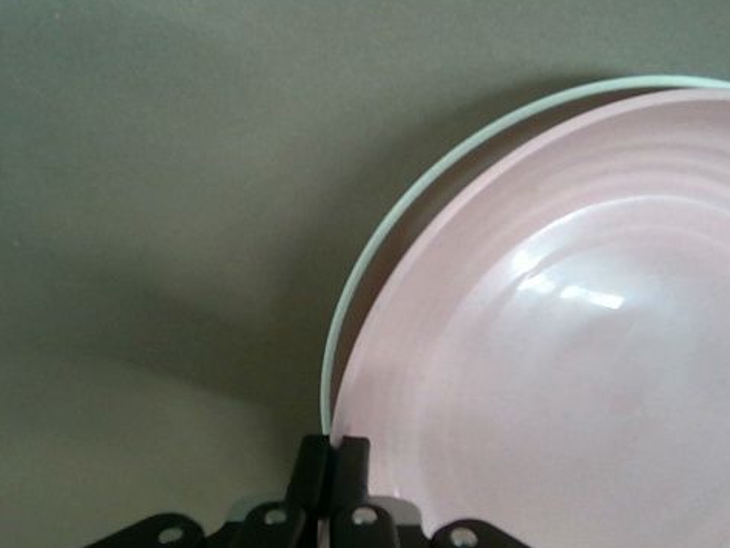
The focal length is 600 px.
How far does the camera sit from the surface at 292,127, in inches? 7.4 inches
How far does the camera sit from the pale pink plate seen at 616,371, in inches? 7.1 inches
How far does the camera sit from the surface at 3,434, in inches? 8.4 inches
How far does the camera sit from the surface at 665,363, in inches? 7.1 inches
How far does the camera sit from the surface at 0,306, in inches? 7.9 inches
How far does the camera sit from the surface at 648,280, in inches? 6.8 inches
